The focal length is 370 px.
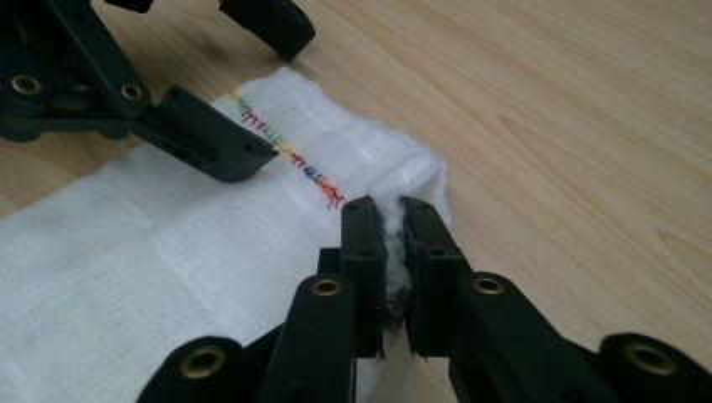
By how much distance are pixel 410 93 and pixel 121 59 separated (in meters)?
0.12

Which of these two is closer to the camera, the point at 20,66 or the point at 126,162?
the point at 20,66

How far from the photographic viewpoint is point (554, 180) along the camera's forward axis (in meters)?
0.15

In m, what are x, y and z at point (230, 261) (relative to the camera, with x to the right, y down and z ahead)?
(-0.034, 0.017, 0.101)

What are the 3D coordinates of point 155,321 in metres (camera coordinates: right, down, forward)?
(-0.051, 0.031, 0.093)

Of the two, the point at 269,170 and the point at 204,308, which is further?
the point at 269,170

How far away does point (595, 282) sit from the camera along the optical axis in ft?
0.42

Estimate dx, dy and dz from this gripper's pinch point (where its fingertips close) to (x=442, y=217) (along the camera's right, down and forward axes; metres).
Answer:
(0.019, -0.001, 0.003)

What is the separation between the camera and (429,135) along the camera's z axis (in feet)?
0.53

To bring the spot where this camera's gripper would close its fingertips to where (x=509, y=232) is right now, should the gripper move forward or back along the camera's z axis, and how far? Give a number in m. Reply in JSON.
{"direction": "forward", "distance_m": 0.025}

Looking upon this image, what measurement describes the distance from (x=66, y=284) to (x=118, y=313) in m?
0.02

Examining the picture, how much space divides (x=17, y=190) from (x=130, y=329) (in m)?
0.10

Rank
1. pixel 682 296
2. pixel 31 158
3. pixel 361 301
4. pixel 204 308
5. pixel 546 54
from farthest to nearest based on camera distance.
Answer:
pixel 546 54, pixel 31 158, pixel 682 296, pixel 204 308, pixel 361 301

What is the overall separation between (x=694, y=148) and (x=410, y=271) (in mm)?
162

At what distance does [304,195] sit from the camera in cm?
11.7

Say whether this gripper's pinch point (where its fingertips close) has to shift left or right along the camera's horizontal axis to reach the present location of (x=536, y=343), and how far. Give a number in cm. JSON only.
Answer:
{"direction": "right", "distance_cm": 1.8}

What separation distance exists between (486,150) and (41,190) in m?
0.18

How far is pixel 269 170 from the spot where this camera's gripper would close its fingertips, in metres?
0.04

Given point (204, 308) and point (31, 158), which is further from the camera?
point (31, 158)

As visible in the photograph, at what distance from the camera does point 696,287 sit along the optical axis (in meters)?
0.13

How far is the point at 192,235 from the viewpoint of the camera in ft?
0.35

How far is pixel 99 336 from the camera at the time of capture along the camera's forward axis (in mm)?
91

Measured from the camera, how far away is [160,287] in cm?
9.7

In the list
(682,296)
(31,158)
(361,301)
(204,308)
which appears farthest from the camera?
(31,158)

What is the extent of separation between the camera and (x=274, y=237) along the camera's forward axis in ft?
0.35

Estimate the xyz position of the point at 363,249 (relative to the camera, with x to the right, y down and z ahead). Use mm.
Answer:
(2, 10, 73)

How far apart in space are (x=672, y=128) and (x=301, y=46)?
176mm
